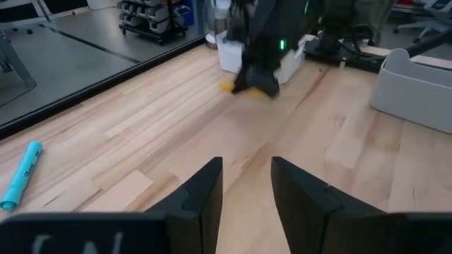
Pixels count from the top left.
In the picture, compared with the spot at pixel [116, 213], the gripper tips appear higher.
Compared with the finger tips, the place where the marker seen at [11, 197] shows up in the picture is lower.
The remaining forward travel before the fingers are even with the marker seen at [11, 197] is 15 cm.
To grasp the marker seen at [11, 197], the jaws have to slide left.
